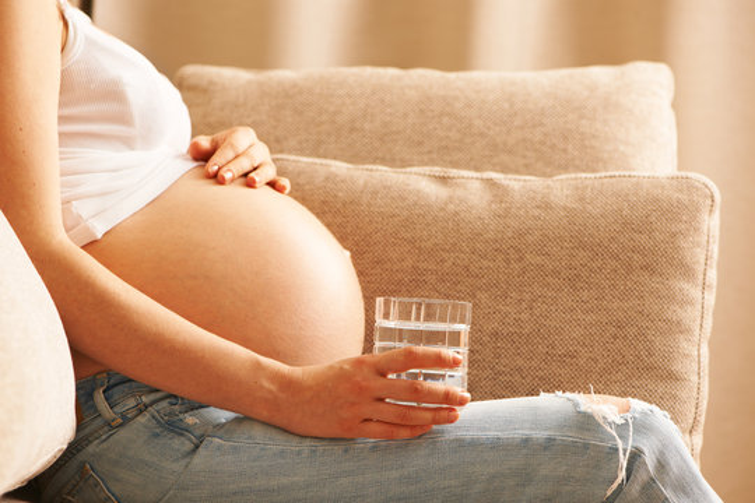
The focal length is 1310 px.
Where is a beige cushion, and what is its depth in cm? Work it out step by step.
Pixel: (449, 113)
Edge pixels: (189, 105), (671, 126)
Apparent span = sqrt((671 - 189)^2 + (126 - 105)^2) = 482 px
Actual span ≈ 55.3 cm
Distance = focal length * actual span / apparent span = 1310 * 55.3 / 482 = 150.3 cm
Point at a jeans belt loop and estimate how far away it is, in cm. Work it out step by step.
Pixel: (104, 403)
Edge pixels: (97, 375), (112, 426)
Apparent span = sqrt((112 - 97)^2 + (426 - 375)^2) = 53 px
Actual span ≈ 4.3 cm
Distance = focal length * actual span / apparent span = 1310 * 4.3 / 53 = 106.3 cm
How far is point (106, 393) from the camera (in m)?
1.063
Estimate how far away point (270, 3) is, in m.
1.925
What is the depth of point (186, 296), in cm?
110.8
